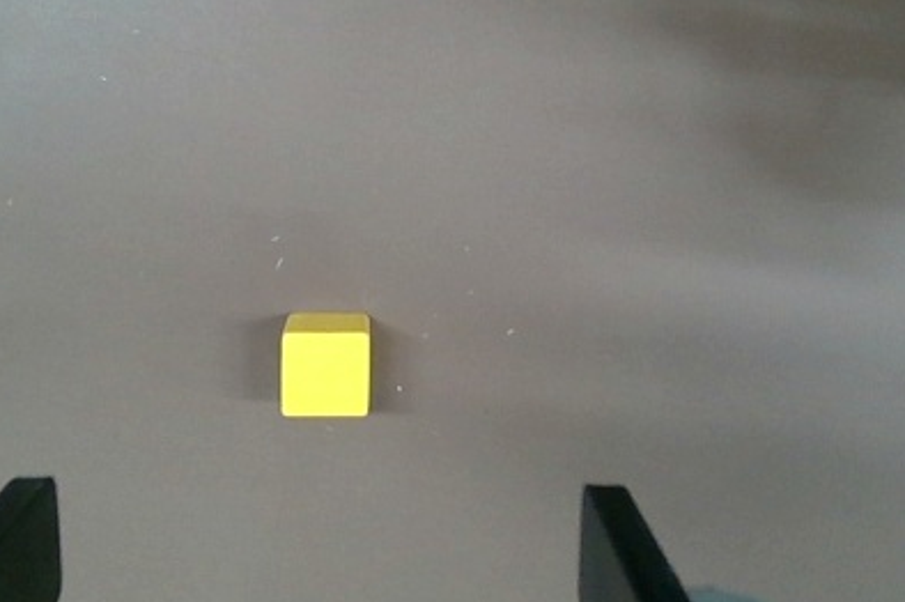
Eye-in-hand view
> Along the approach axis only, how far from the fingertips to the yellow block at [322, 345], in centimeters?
33.7 cm.
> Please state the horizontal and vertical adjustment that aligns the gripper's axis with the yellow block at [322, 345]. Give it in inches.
0.9 in to the left / 2.8 in down.
